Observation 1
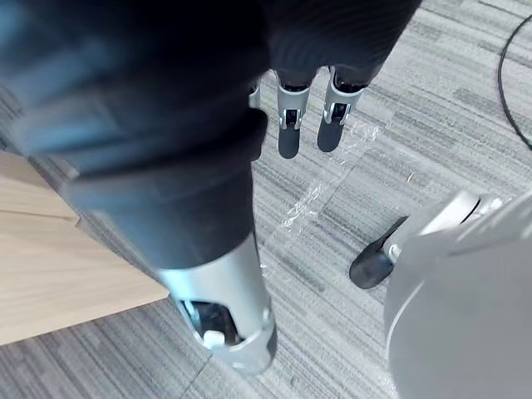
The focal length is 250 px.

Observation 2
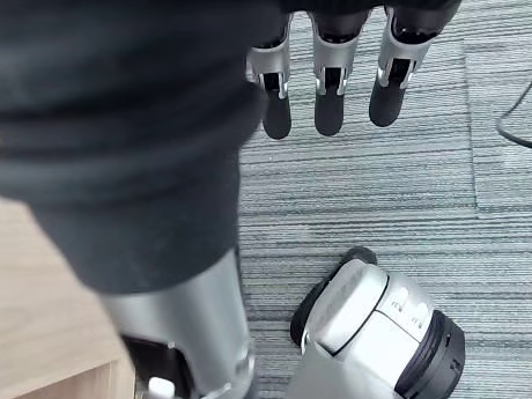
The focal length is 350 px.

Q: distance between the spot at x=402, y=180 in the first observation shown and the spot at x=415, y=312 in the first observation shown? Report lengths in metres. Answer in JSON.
{"result_m": 0.450}
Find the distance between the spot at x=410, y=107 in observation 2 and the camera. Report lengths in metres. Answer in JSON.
{"result_m": 0.601}
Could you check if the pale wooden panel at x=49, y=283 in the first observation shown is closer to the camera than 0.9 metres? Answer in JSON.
{"result": true}
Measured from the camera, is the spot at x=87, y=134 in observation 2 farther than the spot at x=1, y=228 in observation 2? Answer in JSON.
{"result": false}
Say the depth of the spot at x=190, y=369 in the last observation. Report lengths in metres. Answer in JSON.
{"result_m": 0.079}
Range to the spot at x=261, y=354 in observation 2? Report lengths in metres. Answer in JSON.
{"result_m": 0.587}
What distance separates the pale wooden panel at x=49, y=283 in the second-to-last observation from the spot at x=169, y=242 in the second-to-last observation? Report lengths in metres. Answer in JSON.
{"result_m": 0.534}
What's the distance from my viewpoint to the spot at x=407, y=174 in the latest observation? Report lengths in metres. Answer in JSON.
{"result_m": 0.583}
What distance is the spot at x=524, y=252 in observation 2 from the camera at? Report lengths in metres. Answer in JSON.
{"result_m": 0.519}
